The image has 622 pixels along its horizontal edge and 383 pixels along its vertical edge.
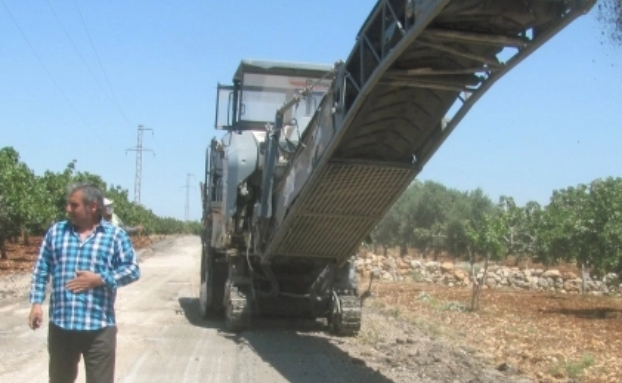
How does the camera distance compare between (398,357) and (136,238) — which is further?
(136,238)

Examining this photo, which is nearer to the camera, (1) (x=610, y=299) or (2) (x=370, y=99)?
(2) (x=370, y=99)

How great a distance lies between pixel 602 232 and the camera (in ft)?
76.4

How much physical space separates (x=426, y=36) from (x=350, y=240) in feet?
16.8

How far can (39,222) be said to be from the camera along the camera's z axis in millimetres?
35712

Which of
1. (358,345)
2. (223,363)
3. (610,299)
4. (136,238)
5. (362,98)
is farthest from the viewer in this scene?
(136,238)

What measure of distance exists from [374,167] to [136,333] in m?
5.07

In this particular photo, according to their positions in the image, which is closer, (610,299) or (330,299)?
(330,299)

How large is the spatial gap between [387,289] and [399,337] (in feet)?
49.2

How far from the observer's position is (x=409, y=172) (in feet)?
31.2

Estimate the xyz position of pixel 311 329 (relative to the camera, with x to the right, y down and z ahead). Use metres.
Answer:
(0.00, 2.21, 13.84)

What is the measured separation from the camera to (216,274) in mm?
14779

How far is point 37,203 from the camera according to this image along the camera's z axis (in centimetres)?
3538

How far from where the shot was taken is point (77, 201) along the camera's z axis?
557cm

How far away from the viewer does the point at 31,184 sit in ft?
123

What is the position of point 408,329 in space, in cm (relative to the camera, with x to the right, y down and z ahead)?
(180, 254, 1585)

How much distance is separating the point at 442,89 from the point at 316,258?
477cm

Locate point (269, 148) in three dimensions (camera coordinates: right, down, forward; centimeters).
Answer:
(-56, -58, 1180)

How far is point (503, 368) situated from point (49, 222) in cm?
3047

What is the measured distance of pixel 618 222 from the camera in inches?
907

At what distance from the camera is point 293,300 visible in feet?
44.6

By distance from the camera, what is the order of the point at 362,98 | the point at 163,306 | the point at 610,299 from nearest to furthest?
the point at 362,98
the point at 163,306
the point at 610,299

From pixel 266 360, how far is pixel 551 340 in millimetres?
7423
